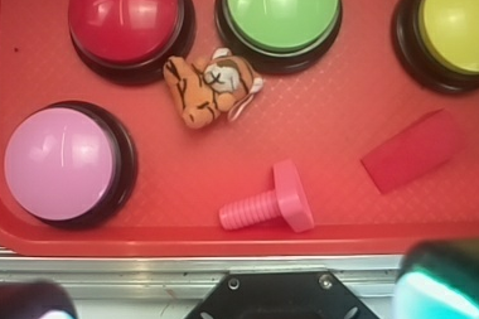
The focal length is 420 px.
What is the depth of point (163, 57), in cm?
26.9
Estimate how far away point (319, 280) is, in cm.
26.3
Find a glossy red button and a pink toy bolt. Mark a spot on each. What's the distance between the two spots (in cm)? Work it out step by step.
Glossy red button: at (125, 9), depth ≈ 25.4 cm
Pink toy bolt: at (270, 203), depth ≈ 26.1 cm
Gap across the image ≈ 15.0 cm
Depth gap = 26.1 - 25.4 = 0.7 cm
Total distance = sqrt(gap across the image^2 + depth gap^2) = sqrt(15.0^2 + 0.7^2) = 15.0 cm
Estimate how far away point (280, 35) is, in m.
0.257
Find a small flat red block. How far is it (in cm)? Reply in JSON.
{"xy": [411, 150], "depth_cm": 27.9}
